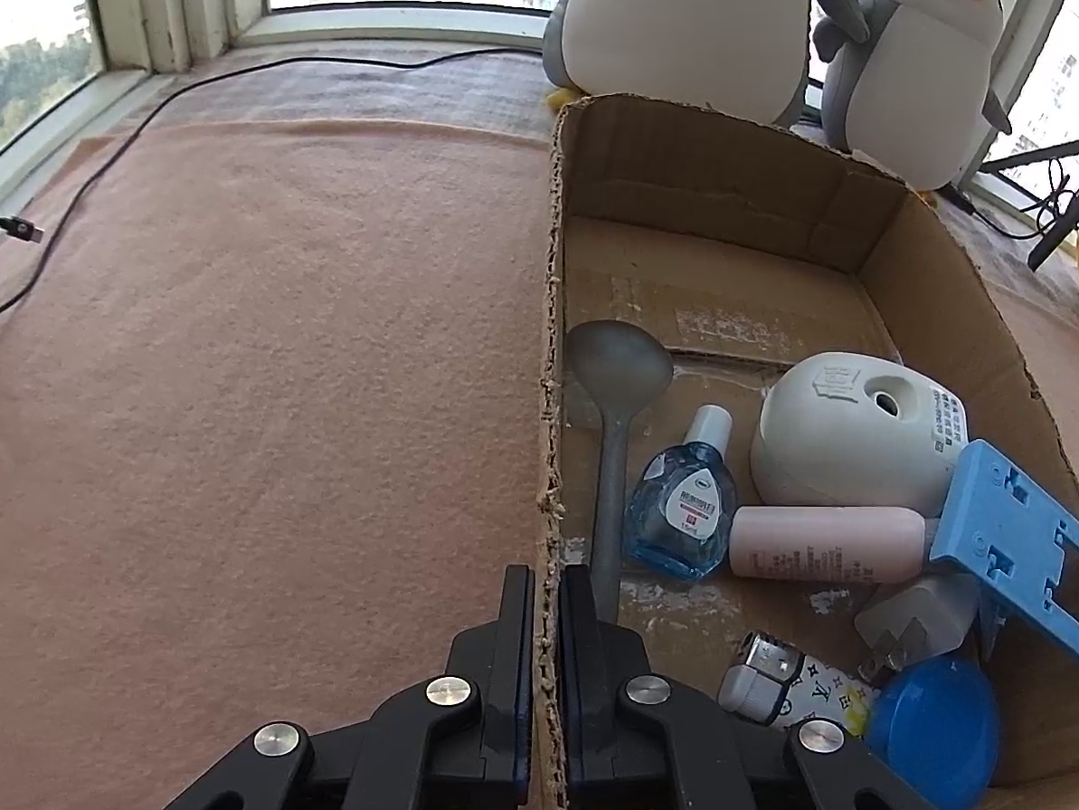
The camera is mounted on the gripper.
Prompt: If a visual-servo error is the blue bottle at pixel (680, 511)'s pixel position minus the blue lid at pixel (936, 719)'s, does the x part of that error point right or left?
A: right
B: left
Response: B

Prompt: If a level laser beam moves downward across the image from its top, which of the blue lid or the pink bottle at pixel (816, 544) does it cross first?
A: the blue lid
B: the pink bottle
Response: B

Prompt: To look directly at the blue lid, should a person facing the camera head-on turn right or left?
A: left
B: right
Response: A

